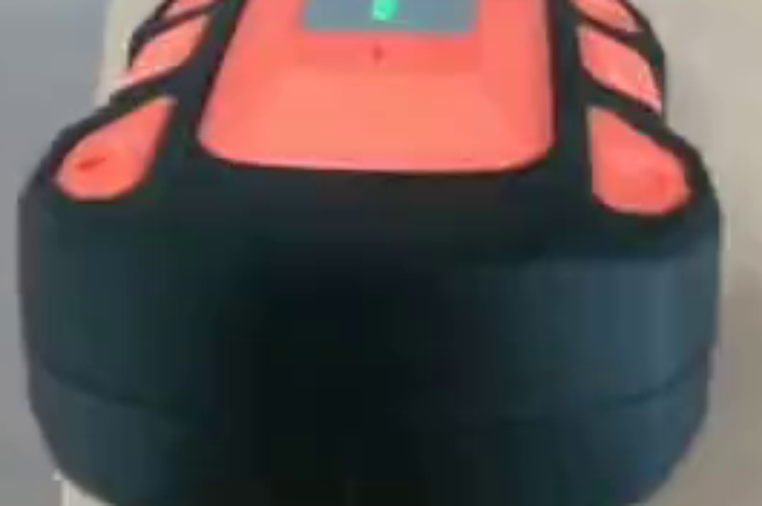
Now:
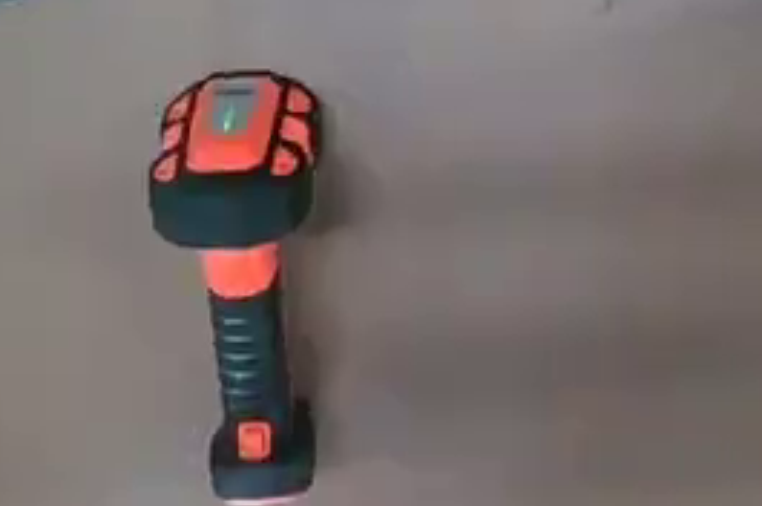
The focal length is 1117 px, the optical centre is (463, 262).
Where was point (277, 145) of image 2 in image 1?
out of view
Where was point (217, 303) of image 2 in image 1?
out of view
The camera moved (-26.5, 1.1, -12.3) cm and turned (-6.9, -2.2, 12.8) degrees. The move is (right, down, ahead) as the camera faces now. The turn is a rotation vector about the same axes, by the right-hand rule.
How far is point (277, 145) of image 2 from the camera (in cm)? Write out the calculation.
Same point in image 1: out of view, so can't triangulate
Depth ~ 48.4 cm
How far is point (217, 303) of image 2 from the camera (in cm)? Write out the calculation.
Same point in image 1: out of view, so can't triangulate
Depth ~ 49.1 cm
